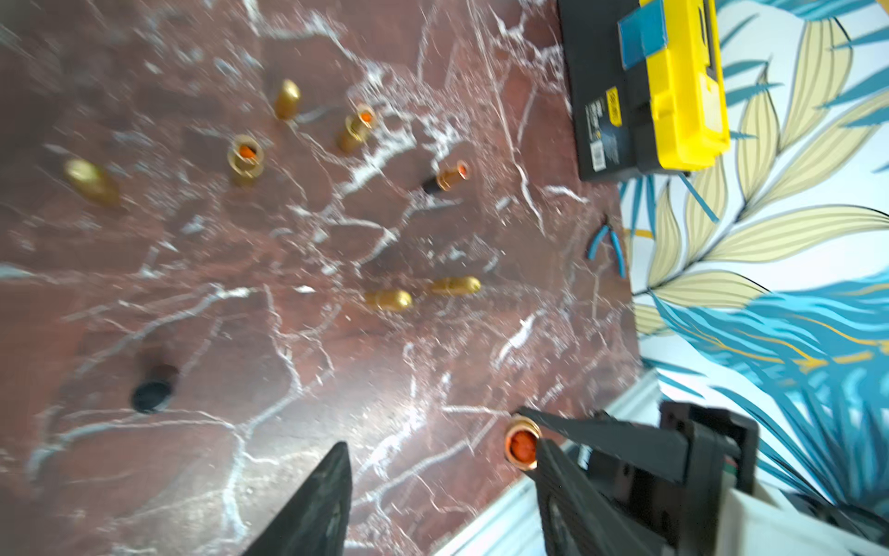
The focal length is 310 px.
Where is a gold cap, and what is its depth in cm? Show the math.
Pixel: (288, 95)
Opposite edges: (283, 119), (293, 82)
Size in the image = sqrt((293 - 283)^2 + (119 - 82)^2) = 38 px
True size: about 3.3 cm
Depth = focal length * true size / size in the image = 310 * 3.3 / 38 = 26.9 cm
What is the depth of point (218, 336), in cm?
24.7
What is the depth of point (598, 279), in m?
0.59
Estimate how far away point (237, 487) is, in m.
0.25
